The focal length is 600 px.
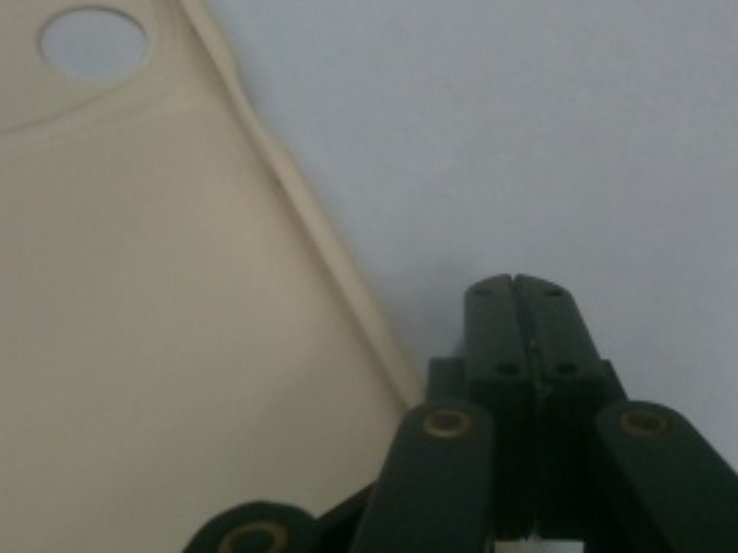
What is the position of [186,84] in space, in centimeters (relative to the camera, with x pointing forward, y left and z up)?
(11.2, 3.2, 3.4)

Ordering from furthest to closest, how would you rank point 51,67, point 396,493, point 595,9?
1. point 595,9
2. point 51,67
3. point 396,493

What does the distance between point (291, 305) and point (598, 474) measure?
5.5 centimetres

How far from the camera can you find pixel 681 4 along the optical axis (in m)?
0.165

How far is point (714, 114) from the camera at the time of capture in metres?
0.154

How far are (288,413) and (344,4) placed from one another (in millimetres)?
95

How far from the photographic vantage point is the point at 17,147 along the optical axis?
3.92 inches

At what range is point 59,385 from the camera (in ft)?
0.286

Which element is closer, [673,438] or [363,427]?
[673,438]

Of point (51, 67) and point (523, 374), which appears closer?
point (523, 374)

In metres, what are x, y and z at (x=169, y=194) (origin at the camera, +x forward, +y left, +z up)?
(0.101, 0.031, 0.013)

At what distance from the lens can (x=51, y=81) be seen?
0.344ft

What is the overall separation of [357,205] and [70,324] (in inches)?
2.26

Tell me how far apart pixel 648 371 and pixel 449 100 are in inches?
2.95

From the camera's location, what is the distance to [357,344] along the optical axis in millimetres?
98

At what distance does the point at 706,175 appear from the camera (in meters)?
0.147

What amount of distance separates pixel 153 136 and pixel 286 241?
0.028 metres

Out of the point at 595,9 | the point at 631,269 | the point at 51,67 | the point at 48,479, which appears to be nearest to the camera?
the point at 48,479

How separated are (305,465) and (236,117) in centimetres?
6.0

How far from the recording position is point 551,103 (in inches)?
5.62

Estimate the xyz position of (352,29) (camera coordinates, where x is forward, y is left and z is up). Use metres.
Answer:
(0.138, 0.003, 0.056)

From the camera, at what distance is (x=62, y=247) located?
3.73 inches
